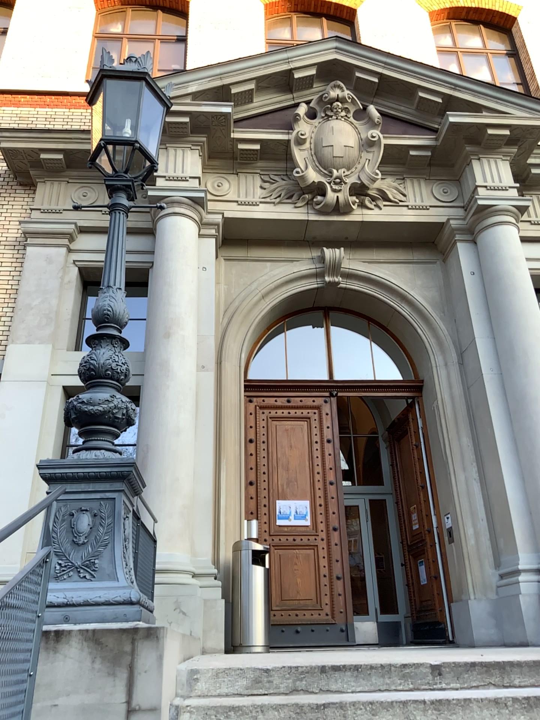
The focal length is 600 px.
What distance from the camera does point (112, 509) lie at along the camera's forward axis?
293 cm

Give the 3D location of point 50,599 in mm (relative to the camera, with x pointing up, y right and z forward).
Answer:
(-954, -845, 2312)

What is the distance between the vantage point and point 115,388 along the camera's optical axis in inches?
130

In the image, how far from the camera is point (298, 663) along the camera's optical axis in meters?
2.97

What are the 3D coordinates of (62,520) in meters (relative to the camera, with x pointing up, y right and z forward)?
(-0.75, -0.92, 2.66)

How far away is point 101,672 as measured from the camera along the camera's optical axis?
2385 millimetres

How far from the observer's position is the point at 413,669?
3.02 m

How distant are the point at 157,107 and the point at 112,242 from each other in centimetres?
146

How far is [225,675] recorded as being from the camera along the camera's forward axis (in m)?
2.94

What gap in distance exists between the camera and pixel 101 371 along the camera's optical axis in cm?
332

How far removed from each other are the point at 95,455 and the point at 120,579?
24.1 inches

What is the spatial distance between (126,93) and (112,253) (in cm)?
130

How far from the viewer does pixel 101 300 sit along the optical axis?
350 centimetres

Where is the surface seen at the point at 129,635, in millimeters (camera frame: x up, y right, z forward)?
(-1168, -575, 2463)

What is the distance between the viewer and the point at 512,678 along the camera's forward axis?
118 inches
